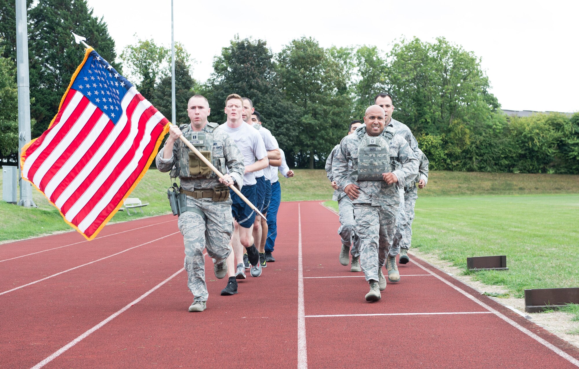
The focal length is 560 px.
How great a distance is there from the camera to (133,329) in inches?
202

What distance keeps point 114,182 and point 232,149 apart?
1345 mm

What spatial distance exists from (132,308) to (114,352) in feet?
5.44

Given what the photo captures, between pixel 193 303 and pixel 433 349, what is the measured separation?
2563 millimetres

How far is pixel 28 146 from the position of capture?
5957 mm

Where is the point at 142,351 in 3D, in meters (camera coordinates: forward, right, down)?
(4.42, -1.17, 1.32)

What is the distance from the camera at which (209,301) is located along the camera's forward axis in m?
6.34

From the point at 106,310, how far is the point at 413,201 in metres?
5.01

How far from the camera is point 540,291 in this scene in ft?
18.1

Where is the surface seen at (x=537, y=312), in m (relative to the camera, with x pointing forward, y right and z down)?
(5.46, 2.44, 1.26)

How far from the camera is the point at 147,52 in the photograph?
69750mm

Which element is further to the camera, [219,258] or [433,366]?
[219,258]

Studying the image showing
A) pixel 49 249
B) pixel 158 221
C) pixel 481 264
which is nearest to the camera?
pixel 481 264

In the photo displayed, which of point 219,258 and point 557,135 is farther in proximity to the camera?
point 557,135

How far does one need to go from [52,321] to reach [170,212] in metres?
21.9

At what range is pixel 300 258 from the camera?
10.1 metres

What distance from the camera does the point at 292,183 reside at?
2067 inches

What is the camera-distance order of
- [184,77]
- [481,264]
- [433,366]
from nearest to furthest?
[433,366], [481,264], [184,77]

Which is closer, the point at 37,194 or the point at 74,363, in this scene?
the point at 74,363

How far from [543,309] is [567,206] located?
25.6 m

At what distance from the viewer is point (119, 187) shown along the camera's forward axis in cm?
611

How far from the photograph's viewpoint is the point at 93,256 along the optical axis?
10.8 metres

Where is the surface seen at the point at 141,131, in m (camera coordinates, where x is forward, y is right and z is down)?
(6.11, -1.63, -0.58)
